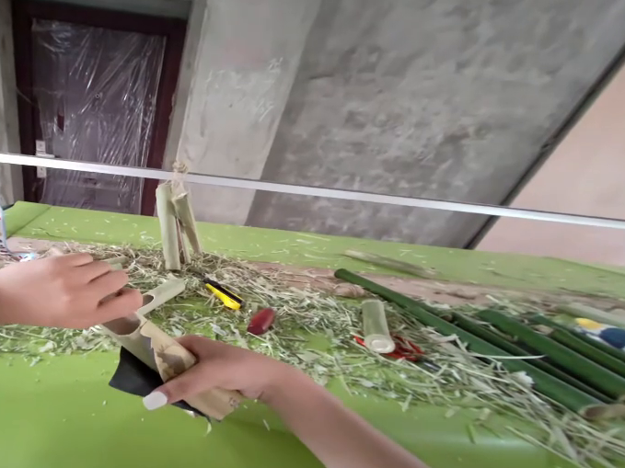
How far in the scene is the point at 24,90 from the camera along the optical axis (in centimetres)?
136.7

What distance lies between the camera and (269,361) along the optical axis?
0.241 metres

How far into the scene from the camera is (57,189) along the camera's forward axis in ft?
5.474

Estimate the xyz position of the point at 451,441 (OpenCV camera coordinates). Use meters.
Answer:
(0.127, 0.268, 0.352)

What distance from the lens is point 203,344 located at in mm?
235

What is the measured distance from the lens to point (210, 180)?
703 millimetres

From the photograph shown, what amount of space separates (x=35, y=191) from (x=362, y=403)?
2413mm

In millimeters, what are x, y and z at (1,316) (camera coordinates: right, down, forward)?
(-192, 70, 124)

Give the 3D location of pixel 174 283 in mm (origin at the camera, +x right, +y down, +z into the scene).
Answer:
(-210, 107, 463)

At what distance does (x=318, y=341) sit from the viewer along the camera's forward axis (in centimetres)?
47.7

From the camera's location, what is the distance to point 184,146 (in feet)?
5.421

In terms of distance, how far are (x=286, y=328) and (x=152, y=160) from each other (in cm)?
187.6

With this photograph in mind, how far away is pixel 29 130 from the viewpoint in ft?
4.824

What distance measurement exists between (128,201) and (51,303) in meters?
2.120

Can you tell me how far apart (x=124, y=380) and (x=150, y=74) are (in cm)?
228.4

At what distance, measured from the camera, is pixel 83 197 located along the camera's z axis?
5.855 feet
